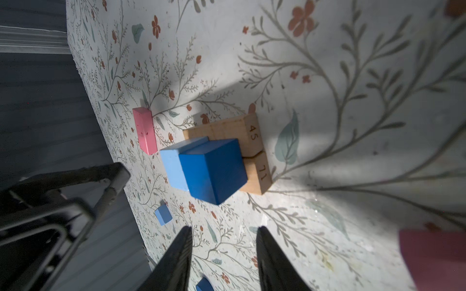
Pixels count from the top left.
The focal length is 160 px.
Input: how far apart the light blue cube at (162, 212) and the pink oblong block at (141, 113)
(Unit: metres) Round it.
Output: 0.17
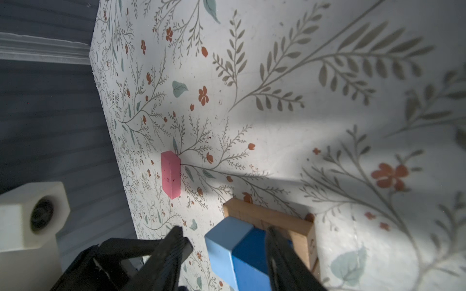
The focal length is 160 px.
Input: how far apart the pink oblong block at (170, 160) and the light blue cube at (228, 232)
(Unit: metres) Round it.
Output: 0.13
